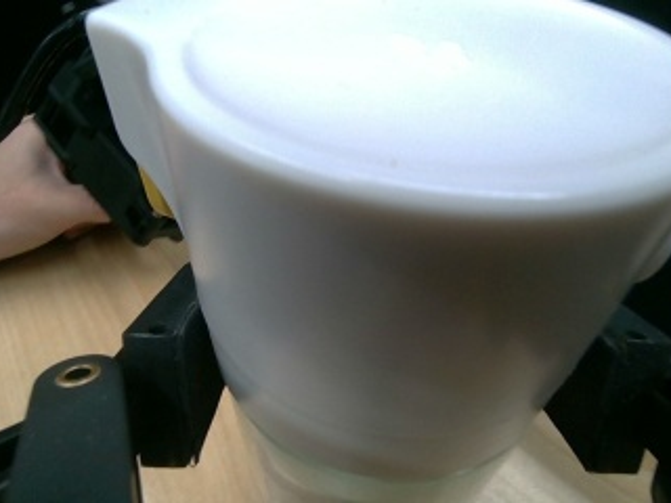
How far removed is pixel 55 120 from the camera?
20.2cm

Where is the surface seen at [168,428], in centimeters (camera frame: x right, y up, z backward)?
(-2.6, -2.7, -7.0)

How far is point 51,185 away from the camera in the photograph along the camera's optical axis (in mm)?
222

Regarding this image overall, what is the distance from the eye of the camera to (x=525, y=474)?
0.16 metres

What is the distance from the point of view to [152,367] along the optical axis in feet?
0.22

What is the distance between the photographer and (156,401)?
6.9 centimetres

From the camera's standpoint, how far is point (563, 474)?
0.16m

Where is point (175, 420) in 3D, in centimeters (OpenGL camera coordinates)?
(-2.5, -2.6, -7.0)

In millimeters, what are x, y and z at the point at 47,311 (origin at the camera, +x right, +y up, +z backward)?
(-141, -29, -222)

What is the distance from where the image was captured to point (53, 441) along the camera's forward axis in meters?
0.05

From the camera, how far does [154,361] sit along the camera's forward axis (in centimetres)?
6.7

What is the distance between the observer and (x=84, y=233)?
0.856 feet
